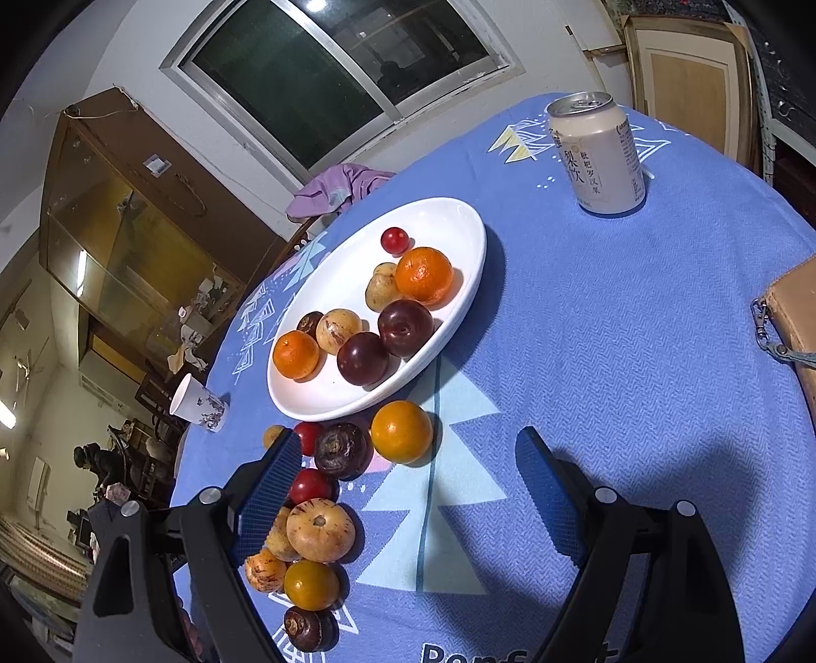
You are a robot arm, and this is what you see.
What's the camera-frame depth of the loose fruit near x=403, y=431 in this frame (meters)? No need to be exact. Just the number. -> 0.17
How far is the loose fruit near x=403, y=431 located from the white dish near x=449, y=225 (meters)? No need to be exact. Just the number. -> 0.21
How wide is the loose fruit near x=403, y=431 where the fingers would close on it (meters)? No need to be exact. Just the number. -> 0.04
